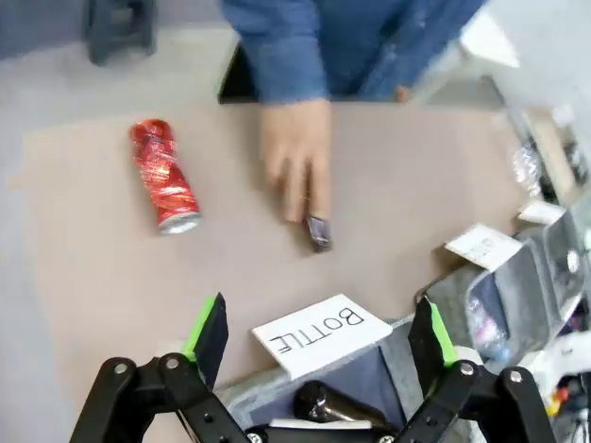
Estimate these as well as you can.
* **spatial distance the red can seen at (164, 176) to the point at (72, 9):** 68.5 inches
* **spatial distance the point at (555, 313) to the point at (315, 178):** 24.2 inches
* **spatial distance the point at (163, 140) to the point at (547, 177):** 73.3 inches
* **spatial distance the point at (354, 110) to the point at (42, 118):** 50.2 inches
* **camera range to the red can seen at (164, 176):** 14.1 inches
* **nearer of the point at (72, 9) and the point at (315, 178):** the point at (315, 178)
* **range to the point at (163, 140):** 14.5 inches
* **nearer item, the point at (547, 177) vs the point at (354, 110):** the point at (354, 110)
